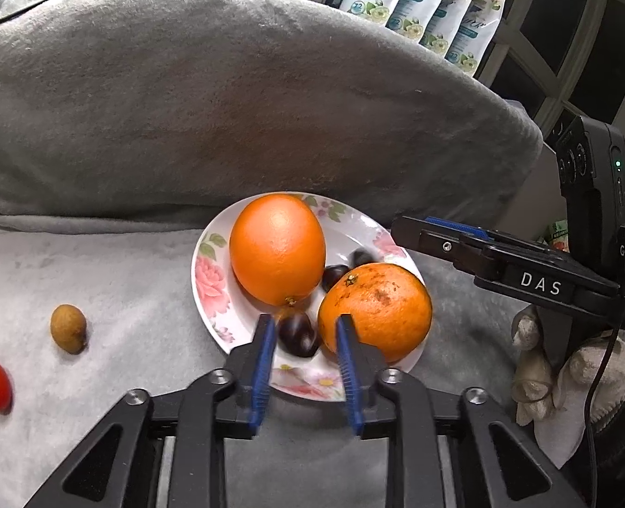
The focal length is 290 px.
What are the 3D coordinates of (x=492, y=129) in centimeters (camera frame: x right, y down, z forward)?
(20.5, -14.0, 25.3)

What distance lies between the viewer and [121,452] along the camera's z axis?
0.043m

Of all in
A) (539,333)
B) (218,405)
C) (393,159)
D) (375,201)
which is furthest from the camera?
(375,201)

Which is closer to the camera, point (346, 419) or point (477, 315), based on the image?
point (346, 419)

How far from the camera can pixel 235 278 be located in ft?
0.645

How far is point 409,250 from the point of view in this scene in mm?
301

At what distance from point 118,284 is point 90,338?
1.86 inches

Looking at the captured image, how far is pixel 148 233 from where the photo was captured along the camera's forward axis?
213mm

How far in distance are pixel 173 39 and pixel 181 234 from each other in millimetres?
154

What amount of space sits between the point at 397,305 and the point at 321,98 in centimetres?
14.9

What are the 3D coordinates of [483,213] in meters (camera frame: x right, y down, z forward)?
(0.252, -0.059, 0.362)

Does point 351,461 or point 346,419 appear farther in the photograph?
point 346,419

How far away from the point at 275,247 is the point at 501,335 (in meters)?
0.267

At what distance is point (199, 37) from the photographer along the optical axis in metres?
0.121

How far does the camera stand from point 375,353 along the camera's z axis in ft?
0.314

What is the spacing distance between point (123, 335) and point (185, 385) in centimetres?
5.3

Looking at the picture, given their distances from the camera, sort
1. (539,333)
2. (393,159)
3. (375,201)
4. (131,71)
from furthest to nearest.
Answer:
(375,201) > (393,159) > (539,333) > (131,71)

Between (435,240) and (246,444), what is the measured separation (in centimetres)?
16.1

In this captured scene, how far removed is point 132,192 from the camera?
18.7 centimetres

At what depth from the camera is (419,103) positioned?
21.0 cm

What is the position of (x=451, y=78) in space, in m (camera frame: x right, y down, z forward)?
(0.126, -0.157, 0.197)

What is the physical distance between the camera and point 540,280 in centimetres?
10.0

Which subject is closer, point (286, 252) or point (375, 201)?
point (286, 252)
